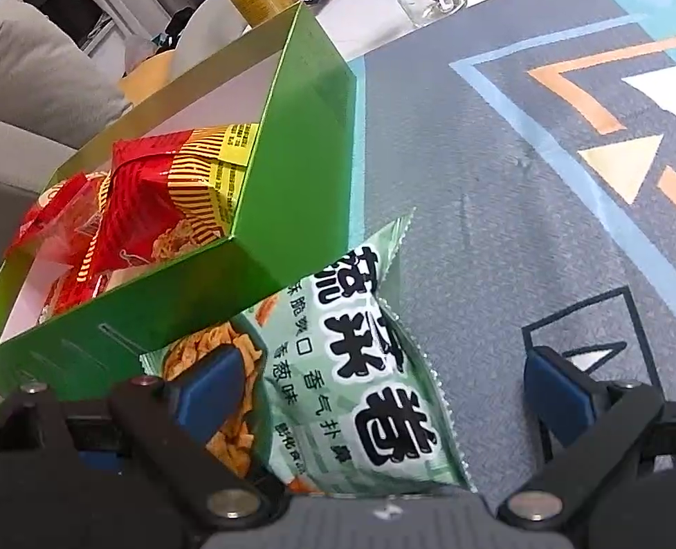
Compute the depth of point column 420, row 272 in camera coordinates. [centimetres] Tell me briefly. 20.6 centimeters or so.
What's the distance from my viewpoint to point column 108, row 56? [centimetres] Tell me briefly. Roughly 183.9 centimeters from the viewpoint.
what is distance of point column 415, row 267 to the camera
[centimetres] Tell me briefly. Estimated at 20.9 centimeters.
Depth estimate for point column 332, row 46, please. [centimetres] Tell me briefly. Approximately 31.0 centimeters.
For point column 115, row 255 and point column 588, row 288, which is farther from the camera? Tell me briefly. point column 115, row 255
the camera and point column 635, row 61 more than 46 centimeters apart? nope
